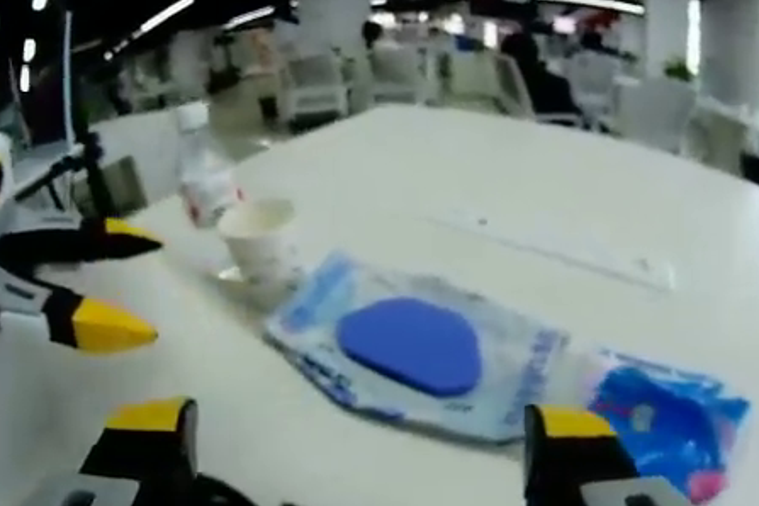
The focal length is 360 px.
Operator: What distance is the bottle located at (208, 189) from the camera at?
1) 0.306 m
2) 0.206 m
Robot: 1) 0.306 m
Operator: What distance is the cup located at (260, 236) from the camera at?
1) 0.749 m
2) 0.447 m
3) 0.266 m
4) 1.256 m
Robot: 3) 0.266 m
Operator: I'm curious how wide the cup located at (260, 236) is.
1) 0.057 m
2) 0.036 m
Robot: 1) 0.057 m
